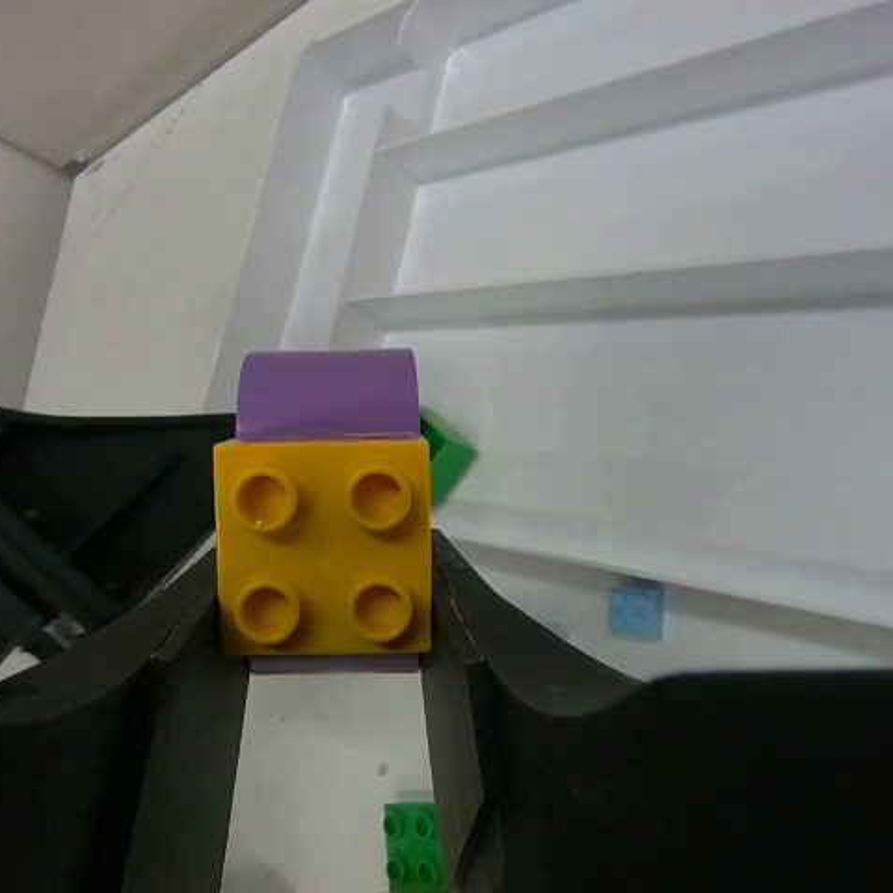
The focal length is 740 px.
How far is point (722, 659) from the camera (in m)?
0.235
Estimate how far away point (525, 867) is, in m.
0.061
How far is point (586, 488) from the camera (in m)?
0.280
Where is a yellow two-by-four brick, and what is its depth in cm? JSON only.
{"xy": [319, 519], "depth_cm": 11.1}
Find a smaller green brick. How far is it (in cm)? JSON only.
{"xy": [410, 823], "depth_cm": 29.1}
